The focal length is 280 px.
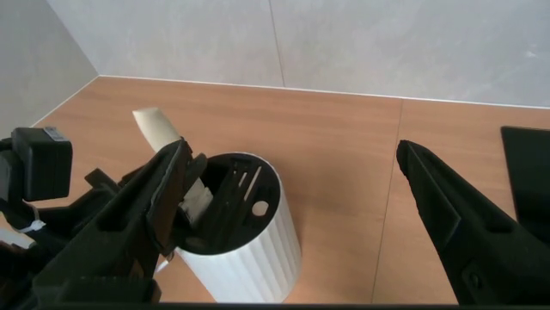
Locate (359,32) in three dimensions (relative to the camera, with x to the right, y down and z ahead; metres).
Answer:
(0.188, -0.271, 0.616)

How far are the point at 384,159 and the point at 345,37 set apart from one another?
0.29 m

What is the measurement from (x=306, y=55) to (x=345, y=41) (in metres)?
0.10

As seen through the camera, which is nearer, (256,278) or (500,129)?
(256,278)

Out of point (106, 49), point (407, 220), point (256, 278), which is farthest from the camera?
point (106, 49)

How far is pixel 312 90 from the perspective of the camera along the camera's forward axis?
0.77 metres

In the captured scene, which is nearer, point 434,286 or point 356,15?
point 434,286

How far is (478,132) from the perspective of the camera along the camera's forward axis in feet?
2.01

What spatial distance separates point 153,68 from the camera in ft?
3.12

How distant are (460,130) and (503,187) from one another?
0.531ft

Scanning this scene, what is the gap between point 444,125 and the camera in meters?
0.63

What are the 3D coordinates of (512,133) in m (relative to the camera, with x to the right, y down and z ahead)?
(0.493, -0.045, 0.577)

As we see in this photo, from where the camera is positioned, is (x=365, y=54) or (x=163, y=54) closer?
(x=365, y=54)

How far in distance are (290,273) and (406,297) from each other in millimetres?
170

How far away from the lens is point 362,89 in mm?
716

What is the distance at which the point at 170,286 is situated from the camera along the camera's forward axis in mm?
480

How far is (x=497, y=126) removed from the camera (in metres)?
0.61

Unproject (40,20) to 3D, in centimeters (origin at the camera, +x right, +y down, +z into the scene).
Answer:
(-73.0, -42.3, 87.0)

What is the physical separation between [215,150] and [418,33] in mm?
524

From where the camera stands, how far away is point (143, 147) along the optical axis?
0.77 meters

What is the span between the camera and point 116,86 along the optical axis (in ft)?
3.32

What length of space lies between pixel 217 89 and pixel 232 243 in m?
0.64

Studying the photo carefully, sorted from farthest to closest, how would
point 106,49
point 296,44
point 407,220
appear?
point 106,49 > point 296,44 > point 407,220
